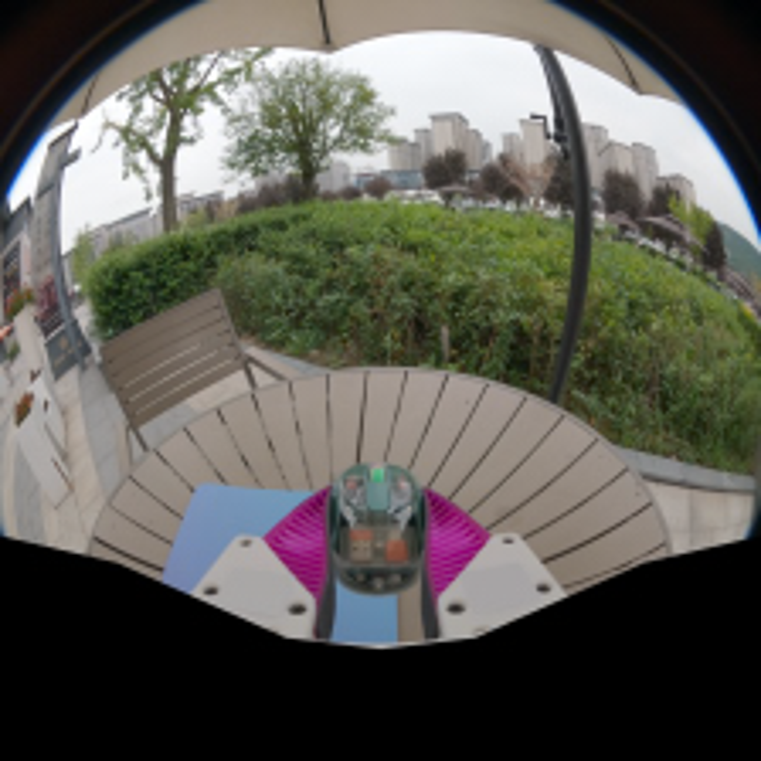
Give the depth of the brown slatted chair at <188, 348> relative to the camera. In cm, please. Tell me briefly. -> Maybe 80.4 cm.
